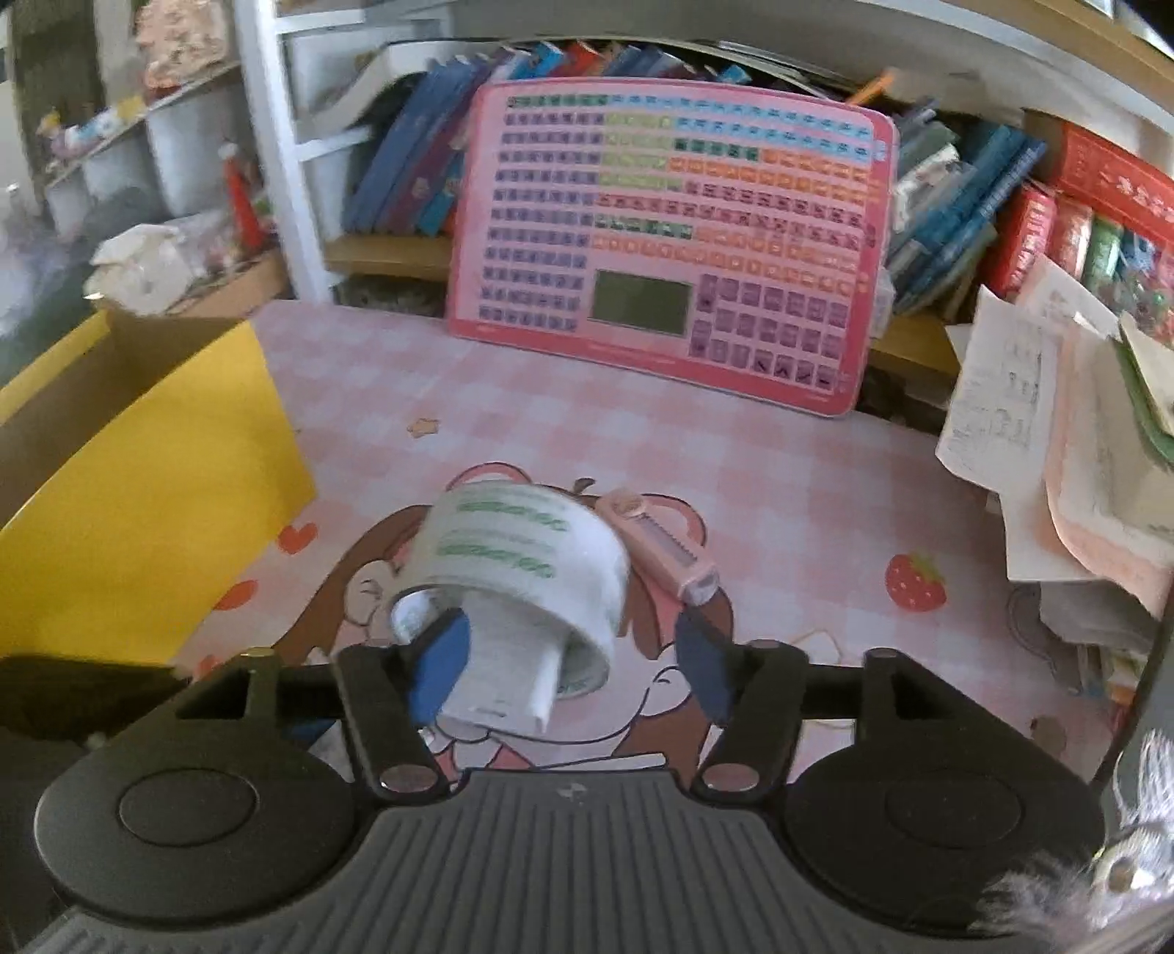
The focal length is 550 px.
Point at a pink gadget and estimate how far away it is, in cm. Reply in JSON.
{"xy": [674, 561], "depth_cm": 24.4}
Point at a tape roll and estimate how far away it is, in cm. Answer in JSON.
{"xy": [523, 544], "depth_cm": 15.9}
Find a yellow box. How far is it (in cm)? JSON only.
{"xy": [152, 468], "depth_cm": 19.4}
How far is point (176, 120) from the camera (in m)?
0.54
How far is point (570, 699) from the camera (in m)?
0.21
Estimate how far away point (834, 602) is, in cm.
23.6
